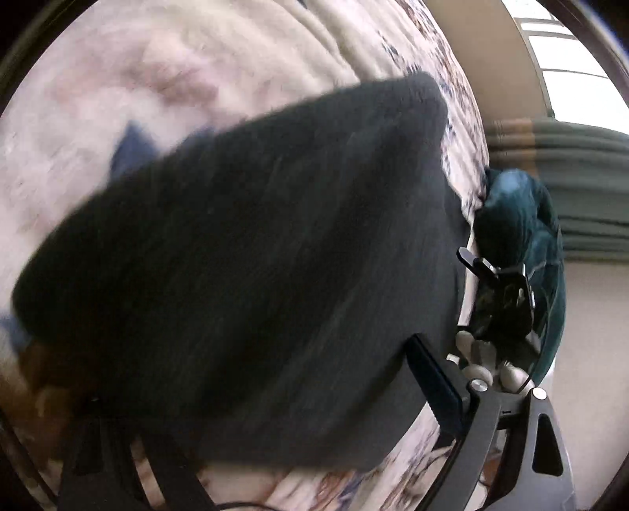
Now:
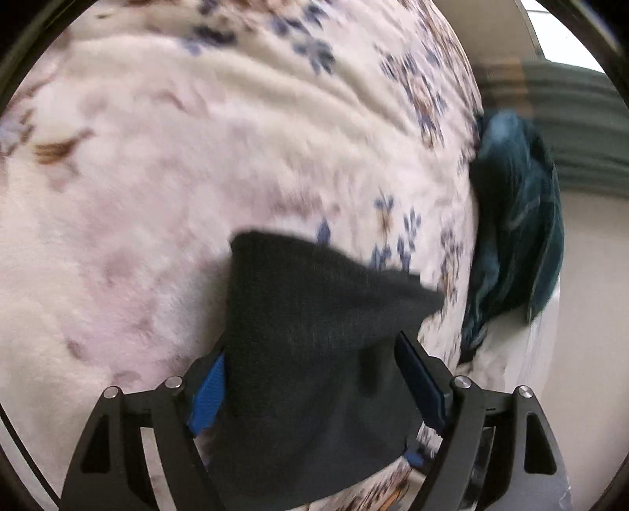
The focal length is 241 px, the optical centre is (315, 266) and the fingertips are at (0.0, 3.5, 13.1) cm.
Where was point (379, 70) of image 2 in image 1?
[375, 44]
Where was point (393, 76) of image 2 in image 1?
[396, 65]
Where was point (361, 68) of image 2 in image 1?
[347, 21]
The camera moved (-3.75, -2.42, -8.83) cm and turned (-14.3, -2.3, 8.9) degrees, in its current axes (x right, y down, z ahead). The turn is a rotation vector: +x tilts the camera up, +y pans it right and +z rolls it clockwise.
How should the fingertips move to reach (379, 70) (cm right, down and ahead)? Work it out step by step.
In image 1: (375, 44)
Lens distortion: too large to triangulate
Depth ≈ 16.6 cm
Right of the camera ≈ 6.1 cm
Down from the camera ≈ -18.8 cm
Offset = (right, down, depth) − fingertips = (6.1, -18.8, 16.6) − (0.0, 3.5, 13.1) = (6.1, -22.3, 3.5) cm
Between the fingers? no
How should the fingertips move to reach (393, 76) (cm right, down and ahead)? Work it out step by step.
In image 1: (396, 65)
Lens distortion: too large to triangulate
Depth ≈ 18.6 cm
Right of the camera ≈ 8.4 cm
Down from the camera ≈ -20.4 cm
Offset = (right, down, depth) − fingertips = (8.4, -20.4, 18.6) − (0.0, 3.5, 13.1) = (8.4, -23.9, 5.5) cm
Between the fingers? no
